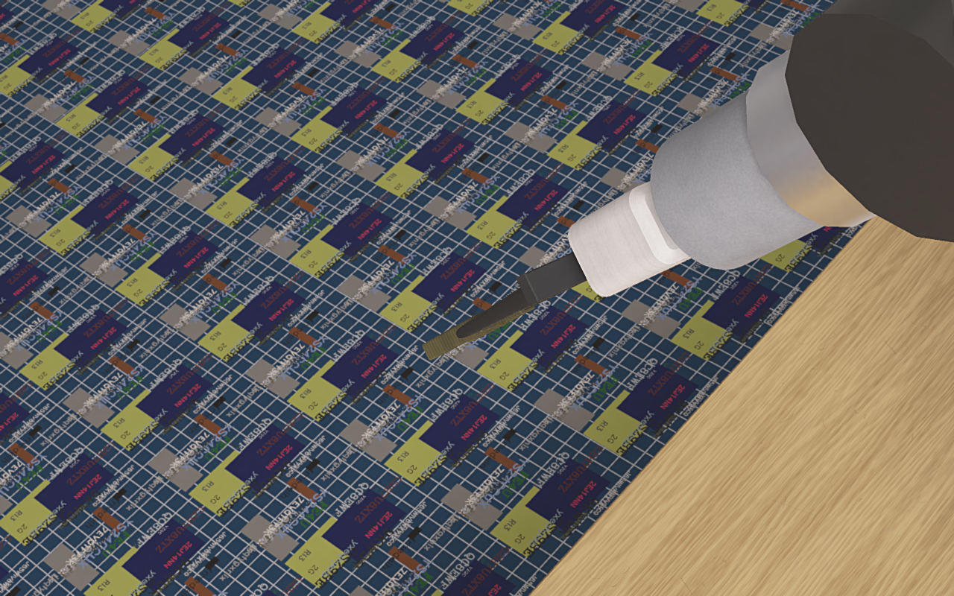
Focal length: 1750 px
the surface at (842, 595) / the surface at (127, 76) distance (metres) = 1.68
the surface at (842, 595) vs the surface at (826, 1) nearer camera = surface at (842, 595)
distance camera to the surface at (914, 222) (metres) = 0.50
